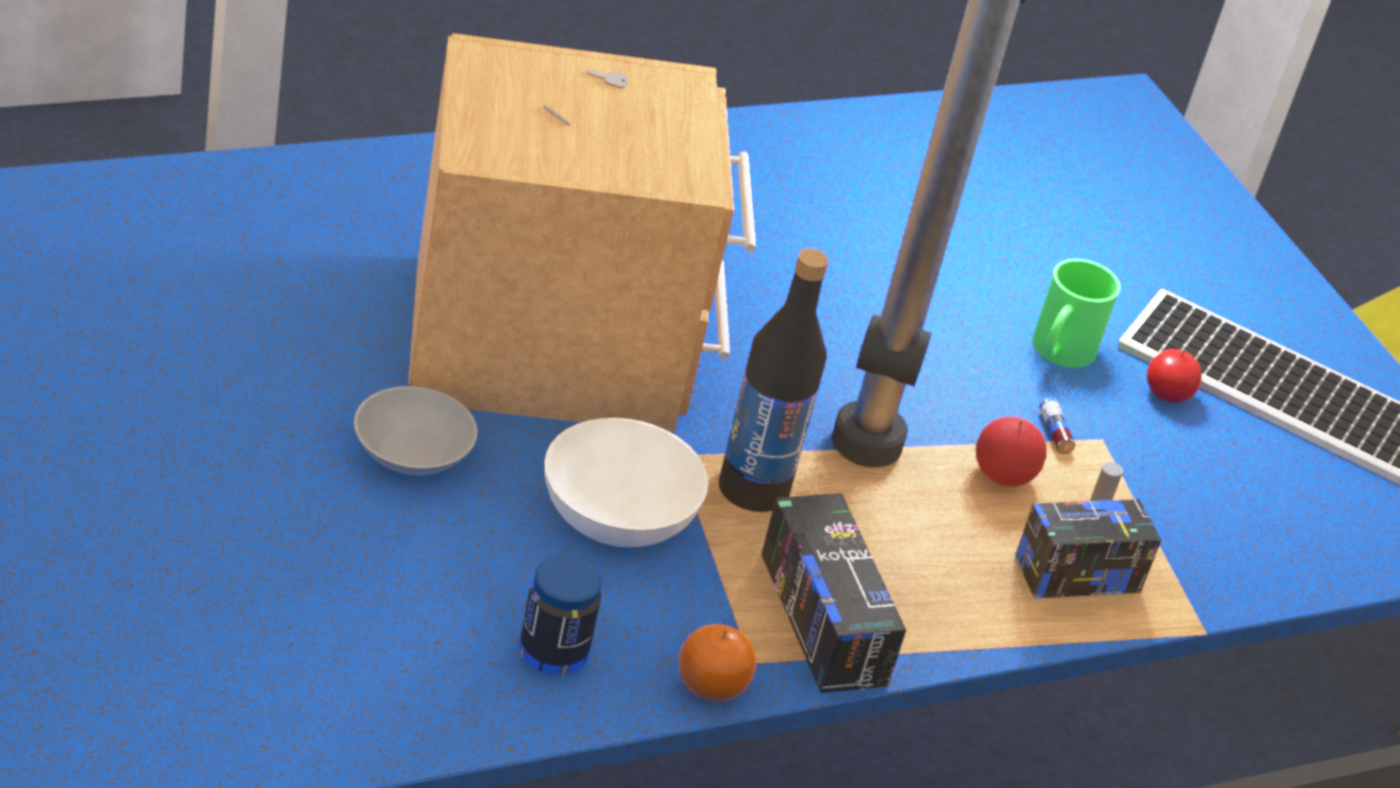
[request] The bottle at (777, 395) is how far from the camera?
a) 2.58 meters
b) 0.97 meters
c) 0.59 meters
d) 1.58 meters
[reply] a)
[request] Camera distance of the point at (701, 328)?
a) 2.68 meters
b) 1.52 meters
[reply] a)
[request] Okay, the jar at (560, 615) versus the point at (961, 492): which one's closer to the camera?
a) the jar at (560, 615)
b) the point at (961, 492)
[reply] a)
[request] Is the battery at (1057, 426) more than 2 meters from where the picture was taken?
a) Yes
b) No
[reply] a)
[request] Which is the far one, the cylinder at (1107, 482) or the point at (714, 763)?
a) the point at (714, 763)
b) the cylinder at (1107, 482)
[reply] a)
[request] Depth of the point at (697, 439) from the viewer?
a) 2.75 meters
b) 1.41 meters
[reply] a)
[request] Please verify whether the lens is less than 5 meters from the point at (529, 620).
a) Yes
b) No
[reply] a)
